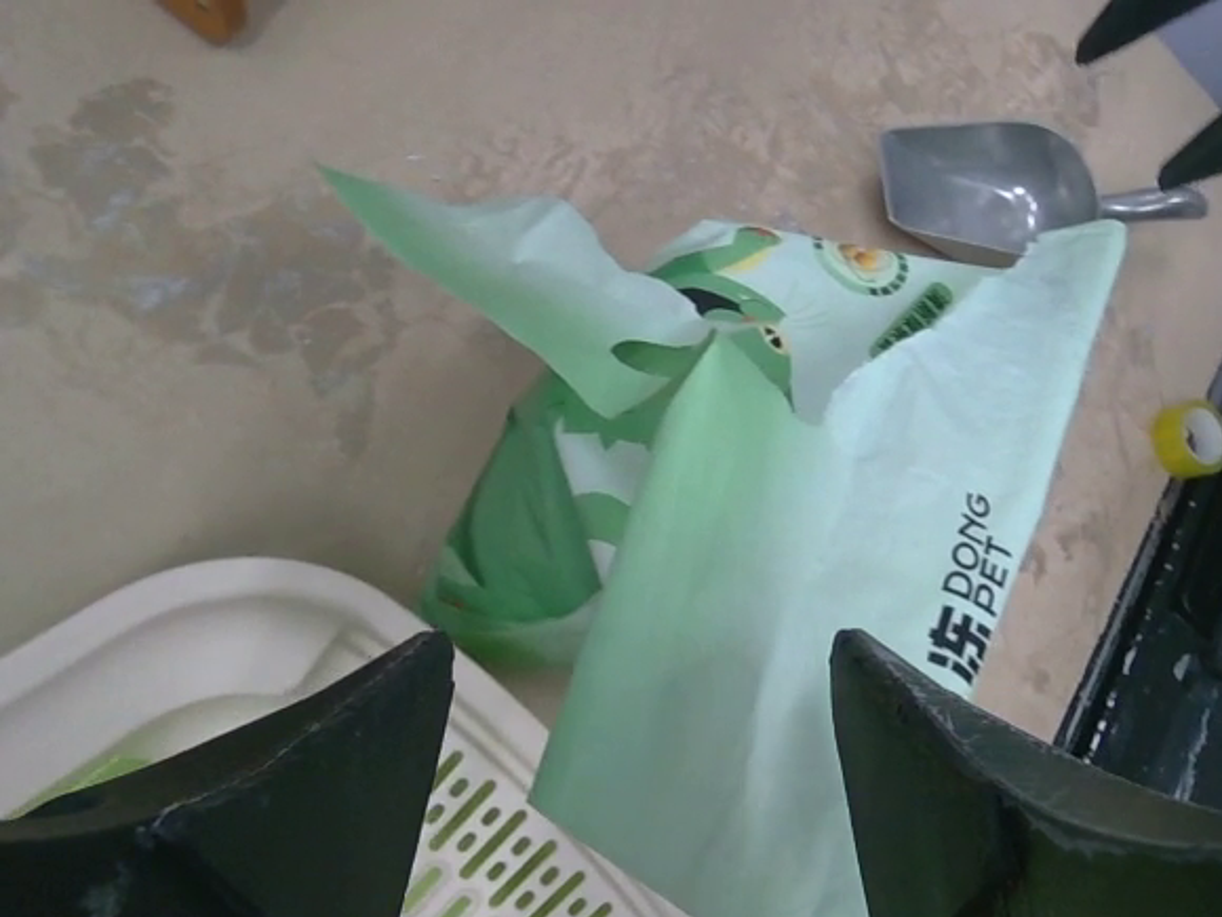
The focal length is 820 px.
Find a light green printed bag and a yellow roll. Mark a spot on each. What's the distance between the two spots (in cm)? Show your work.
Light green printed bag: pixel (770, 612), depth ≈ 17.6 cm
Yellow roll: pixel (1191, 439), depth ≈ 51.6 cm
Offset across the image ≈ 31.1 cm
Depth offset = 51.6 - 17.6 = 34.0 cm
Distance = √(offset across the image² + depth offset²) = √(31.1² + 34.0²) = 46.1 cm
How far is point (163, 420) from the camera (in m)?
0.309
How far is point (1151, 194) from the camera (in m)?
0.476
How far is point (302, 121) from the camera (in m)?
0.347
